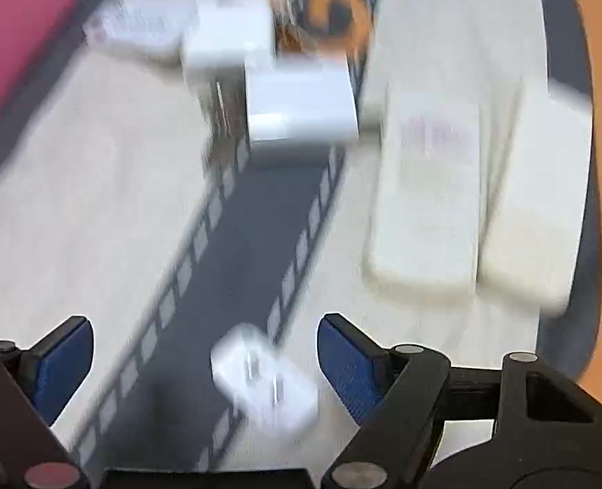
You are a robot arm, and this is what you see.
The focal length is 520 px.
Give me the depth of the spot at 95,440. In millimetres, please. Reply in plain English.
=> The camera is 205 mm from the spot at 95,440.
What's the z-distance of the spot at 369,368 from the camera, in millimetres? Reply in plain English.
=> Its depth is about 104 mm.
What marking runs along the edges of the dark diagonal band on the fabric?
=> A row of pale, slanted rectangular marks runs along each edge of the band.
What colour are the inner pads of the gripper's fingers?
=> The inner pads of the gripper's fingers are blue.
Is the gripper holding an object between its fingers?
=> No, it is not.
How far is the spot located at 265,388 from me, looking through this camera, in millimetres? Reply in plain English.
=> Roughly 219 mm.
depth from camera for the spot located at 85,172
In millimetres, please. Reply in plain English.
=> Estimated at 262 mm.
